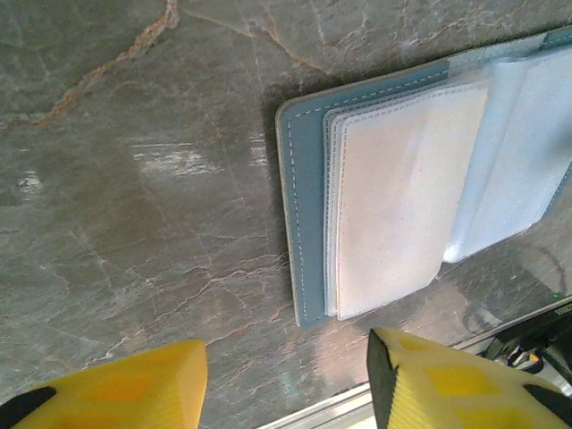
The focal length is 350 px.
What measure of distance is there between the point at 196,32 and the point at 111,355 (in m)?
0.12

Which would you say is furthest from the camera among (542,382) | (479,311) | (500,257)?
(479,311)

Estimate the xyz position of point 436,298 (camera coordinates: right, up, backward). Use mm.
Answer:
(98, -53, -221)

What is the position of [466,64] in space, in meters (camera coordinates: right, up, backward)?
(0.060, 0.049, -0.113)

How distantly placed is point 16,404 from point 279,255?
89mm

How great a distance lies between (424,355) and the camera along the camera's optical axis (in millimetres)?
74

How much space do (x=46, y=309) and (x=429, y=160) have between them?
0.13 meters

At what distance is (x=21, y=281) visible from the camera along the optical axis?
0.10 metres

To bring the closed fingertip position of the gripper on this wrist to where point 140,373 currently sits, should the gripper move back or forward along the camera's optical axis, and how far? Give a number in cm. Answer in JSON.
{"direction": "back", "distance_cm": 2.2}

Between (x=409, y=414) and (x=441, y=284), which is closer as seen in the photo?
(x=409, y=414)

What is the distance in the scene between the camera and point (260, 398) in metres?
0.20

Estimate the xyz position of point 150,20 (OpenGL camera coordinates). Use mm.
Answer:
(-28, 42, -74)

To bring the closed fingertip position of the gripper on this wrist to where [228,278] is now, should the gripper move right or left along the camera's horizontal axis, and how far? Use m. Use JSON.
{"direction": "left", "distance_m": 0.021}

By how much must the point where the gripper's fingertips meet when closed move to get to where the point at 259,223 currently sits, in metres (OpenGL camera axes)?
(-0.009, 0.032, -0.028)

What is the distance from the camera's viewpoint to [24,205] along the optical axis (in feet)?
0.28

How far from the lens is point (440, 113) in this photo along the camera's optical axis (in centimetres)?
10.8

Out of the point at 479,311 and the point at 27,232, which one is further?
the point at 479,311

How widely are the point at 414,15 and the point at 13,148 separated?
0.11m

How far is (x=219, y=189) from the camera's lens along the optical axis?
107 millimetres

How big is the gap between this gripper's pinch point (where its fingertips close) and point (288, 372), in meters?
0.12

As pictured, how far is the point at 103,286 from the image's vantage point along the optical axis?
111 millimetres

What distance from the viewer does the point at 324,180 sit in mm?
108

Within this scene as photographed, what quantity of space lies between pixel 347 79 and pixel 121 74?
6.0cm

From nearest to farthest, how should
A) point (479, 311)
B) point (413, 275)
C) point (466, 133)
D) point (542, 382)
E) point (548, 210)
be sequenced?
point (542, 382), point (466, 133), point (413, 275), point (548, 210), point (479, 311)

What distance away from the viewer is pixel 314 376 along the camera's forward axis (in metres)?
0.22

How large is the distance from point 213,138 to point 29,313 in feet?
0.26

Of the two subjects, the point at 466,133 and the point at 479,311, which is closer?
the point at 466,133
